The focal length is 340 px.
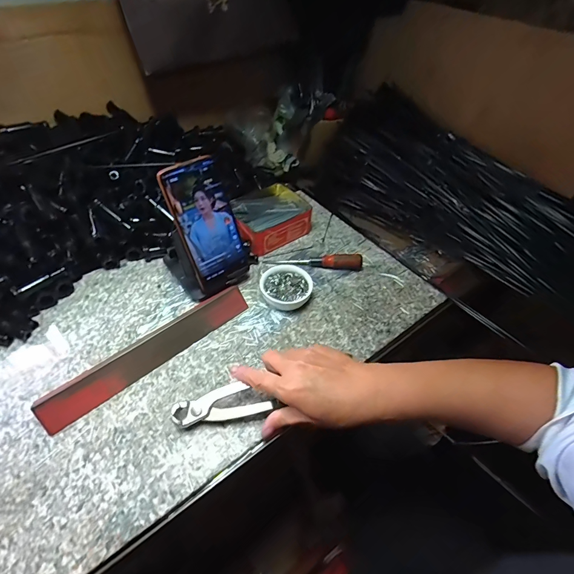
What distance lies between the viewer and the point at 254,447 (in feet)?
1.183

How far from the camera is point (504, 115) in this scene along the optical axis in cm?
72.7

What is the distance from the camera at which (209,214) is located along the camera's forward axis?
0.446m

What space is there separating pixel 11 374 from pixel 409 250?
0.609 metres

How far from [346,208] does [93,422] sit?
0.560 meters

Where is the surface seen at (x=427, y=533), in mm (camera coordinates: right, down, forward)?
(175, 307, 427)

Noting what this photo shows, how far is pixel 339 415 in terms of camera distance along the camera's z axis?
12.78 inches

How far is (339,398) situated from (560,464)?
7.34 inches

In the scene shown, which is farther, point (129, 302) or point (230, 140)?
point (230, 140)

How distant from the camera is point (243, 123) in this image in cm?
78.7

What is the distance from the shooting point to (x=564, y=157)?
0.613 metres

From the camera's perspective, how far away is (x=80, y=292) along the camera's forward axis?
49.3 centimetres

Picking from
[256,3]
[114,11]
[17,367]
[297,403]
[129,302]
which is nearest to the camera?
[297,403]

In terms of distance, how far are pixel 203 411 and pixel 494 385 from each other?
289 millimetres

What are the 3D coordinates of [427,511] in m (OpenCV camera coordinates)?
(0.177, 0.284, 0.434)

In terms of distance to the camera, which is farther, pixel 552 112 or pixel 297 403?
pixel 552 112

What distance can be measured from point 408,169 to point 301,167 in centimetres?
25.4

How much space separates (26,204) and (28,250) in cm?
7.0

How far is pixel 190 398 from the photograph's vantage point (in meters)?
0.391

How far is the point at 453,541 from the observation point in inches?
16.29

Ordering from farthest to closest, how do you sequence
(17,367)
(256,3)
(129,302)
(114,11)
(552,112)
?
(256,3) → (552,112) → (114,11) → (129,302) → (17,367)

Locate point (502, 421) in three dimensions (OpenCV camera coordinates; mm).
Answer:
(199, 124, 316)

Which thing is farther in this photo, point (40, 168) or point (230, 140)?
point (230, 140)
